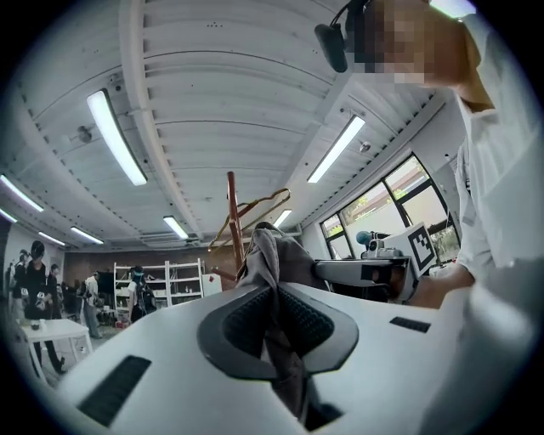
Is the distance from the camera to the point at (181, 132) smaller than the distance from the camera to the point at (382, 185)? Yes
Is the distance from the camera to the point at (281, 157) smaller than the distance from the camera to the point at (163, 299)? Yes
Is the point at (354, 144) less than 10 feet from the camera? Yes
